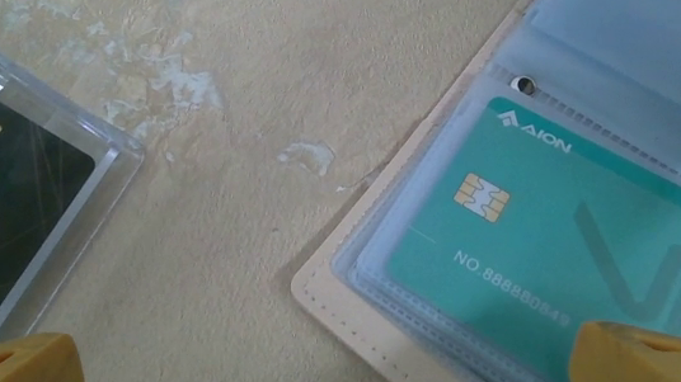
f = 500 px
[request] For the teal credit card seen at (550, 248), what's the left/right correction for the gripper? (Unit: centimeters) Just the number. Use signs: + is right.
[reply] +5.2
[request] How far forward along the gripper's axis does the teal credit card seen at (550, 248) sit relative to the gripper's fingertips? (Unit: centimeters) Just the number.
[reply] 2.4
